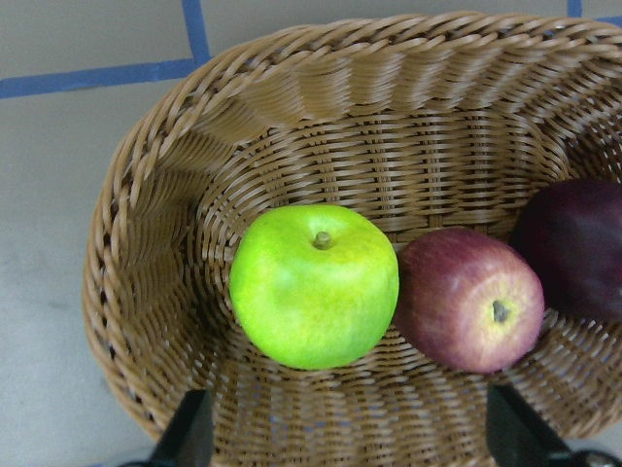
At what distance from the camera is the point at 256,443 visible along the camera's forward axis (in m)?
0.245

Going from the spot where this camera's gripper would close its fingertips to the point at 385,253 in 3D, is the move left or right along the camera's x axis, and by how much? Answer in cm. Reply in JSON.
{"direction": "right", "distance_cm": 2.1}

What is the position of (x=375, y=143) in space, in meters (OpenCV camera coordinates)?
(0.037, -0.053, 0.267)

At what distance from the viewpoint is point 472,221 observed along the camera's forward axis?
0.285 meters

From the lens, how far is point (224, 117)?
0.210 m

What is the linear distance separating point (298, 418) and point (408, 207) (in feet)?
0.464

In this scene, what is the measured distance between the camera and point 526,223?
10.23 inches

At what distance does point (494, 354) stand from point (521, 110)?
0.151 m

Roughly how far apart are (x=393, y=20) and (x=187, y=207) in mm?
141

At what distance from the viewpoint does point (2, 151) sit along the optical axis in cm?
24.2

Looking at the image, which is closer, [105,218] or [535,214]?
[105,218]

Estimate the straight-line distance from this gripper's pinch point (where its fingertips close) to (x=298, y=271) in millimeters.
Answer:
55

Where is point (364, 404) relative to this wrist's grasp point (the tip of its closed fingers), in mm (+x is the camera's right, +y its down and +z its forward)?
(20, 47, 117)

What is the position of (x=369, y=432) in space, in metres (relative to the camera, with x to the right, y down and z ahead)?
(0.033, 0.116, 0.265)

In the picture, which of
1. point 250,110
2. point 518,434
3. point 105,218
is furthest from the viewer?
point 250,110

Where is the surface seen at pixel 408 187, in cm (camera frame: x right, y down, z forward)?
(5.8, -2.8, 27.5)

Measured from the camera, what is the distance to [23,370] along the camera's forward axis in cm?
26.6

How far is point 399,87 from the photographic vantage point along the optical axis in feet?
0.797

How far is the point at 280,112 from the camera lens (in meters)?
0.238

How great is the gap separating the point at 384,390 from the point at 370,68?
192 millimetres

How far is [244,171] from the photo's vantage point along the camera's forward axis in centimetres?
25.8

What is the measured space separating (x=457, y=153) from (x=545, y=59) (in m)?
0.069

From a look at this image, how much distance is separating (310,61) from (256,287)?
0.330ft

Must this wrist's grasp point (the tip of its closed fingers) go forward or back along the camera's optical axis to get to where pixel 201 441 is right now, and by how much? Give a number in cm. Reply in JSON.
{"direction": "back", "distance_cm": 2.7}

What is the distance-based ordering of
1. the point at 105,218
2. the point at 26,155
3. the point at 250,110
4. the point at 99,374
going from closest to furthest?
1. the point at 105,218
2. the point at 250,110
3. the point at 26,155
4. the point at 99,374

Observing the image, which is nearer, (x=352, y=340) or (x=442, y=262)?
(x=352, y=340)

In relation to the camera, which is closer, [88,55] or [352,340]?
[352,340]
